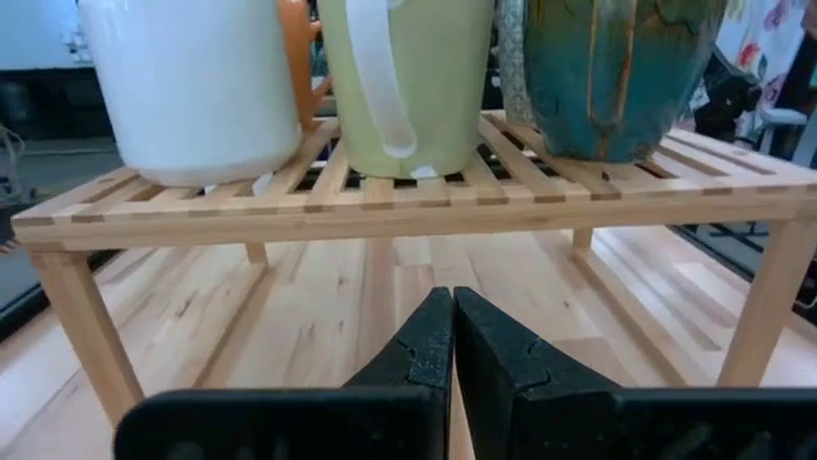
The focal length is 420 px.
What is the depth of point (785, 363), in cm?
33.2
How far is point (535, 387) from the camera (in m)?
0.058
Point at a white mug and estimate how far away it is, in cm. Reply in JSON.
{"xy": [193, 82], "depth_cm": 20.1}
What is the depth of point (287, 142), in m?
0.250
